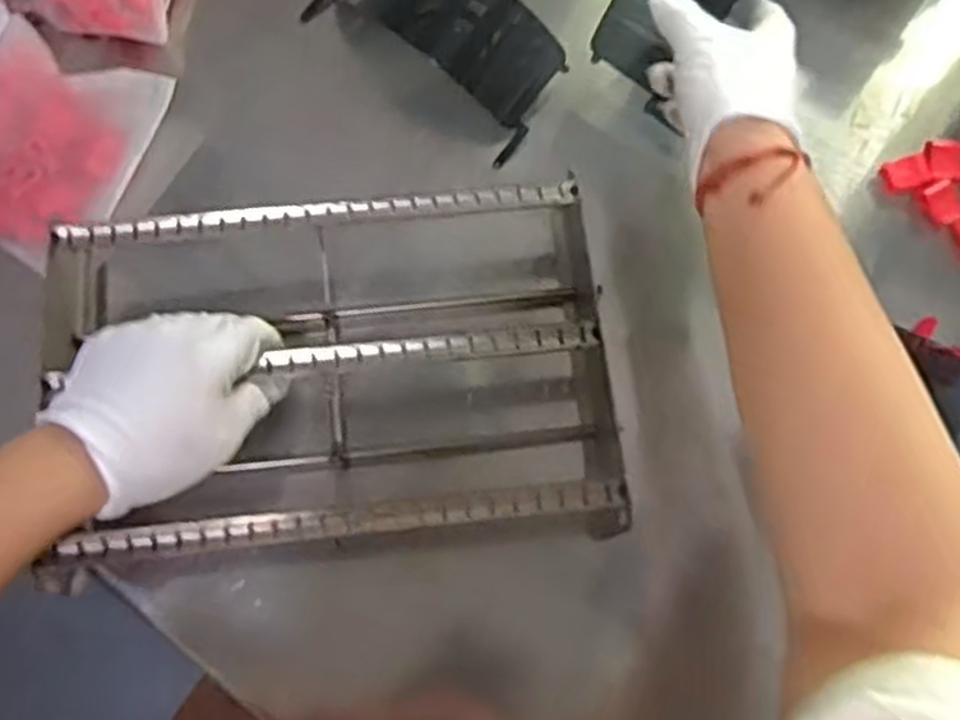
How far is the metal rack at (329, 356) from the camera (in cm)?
53.3
